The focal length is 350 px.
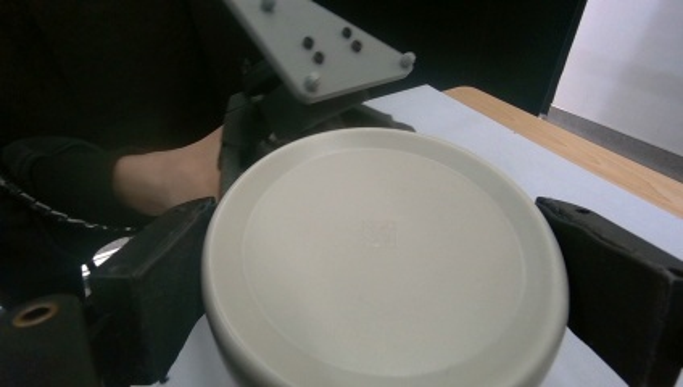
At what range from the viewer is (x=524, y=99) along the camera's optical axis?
1398mm

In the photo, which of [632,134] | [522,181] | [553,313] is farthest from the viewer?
[632,134]

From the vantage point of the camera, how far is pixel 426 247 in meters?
0.074

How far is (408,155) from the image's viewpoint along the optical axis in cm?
9.3

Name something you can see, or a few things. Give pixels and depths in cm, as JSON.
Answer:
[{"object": "round cream lid", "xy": [384, 258], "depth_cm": 7.2}]

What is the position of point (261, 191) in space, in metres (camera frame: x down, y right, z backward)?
(0.000, -0.019, -0.083)

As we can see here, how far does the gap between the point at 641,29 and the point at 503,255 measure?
1.989 metres

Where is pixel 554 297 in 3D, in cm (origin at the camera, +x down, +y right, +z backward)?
(2.0, 4.0, -6.6)

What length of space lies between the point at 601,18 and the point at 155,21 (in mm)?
1812

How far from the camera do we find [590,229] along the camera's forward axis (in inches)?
2.89

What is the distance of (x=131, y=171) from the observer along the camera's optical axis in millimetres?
234

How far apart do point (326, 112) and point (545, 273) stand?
10.8 centimetres

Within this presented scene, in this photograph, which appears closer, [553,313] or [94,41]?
[553,313]

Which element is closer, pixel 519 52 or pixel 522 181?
pixel 522 181

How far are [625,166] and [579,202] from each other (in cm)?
14.5

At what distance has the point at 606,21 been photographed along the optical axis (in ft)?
5.091

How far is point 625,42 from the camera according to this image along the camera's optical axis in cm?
152.1

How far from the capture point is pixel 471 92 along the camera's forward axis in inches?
25.11
